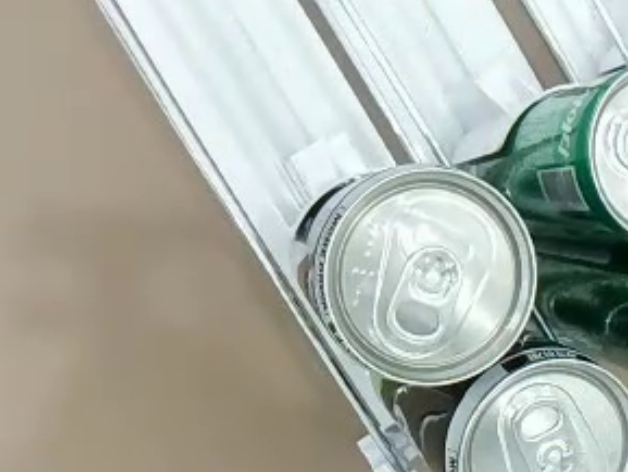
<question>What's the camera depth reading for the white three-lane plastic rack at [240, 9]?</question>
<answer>31.9 centimetres</answer>
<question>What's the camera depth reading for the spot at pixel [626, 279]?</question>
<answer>23.0 centimetres</answer>
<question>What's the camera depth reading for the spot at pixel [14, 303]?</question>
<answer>32.3 centimetres</answer>
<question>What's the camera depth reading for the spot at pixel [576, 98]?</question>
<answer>21.6 centimetres</answer>
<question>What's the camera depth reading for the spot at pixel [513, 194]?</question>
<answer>26.6 centimetres</answer>
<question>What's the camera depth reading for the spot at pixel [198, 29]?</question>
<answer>31.8 centimetres</answer>
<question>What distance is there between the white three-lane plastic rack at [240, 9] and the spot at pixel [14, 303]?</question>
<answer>15.5 centimetres</answer>
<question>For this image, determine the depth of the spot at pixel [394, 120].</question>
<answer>32.4 centimetres</answer>
